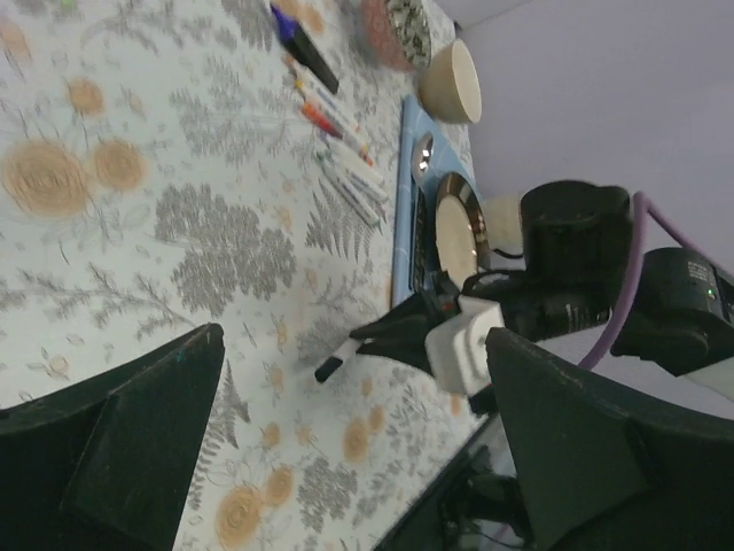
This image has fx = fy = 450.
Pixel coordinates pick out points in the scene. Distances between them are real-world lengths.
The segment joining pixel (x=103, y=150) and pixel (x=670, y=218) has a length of 81 centimetres.
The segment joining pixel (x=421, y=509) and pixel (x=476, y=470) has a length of 18 centimetres.
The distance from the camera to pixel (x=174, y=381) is 11 centimetres.
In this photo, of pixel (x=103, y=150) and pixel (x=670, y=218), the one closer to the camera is pixel (x=103, y=150).
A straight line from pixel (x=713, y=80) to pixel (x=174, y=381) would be 89 centimetres long.
